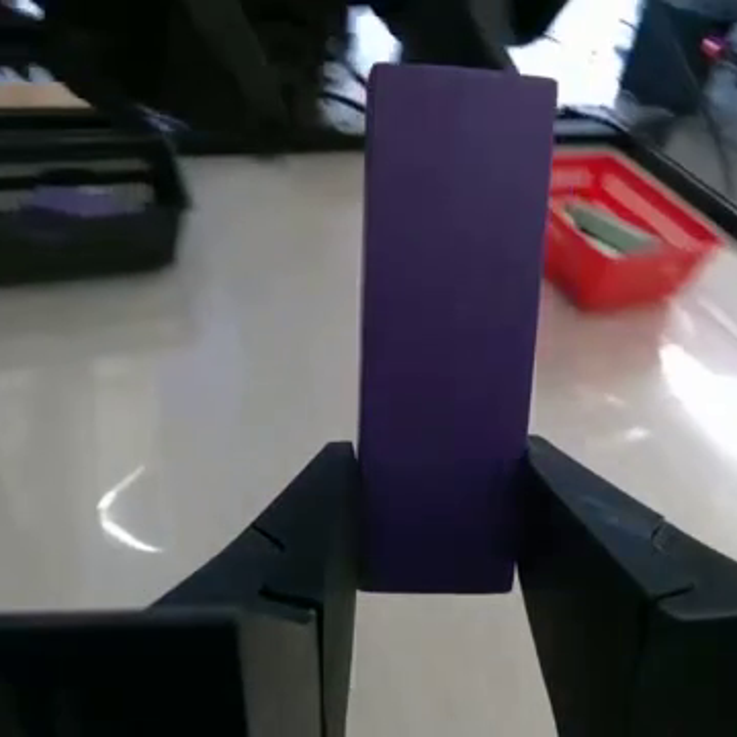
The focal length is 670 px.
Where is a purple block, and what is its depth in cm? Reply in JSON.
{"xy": [459, 121], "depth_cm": 8.7}
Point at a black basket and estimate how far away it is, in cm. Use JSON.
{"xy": [46, 213], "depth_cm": 44.2}
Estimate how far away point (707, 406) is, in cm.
41.8
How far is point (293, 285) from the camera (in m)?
0.47
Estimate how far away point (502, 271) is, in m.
0.09
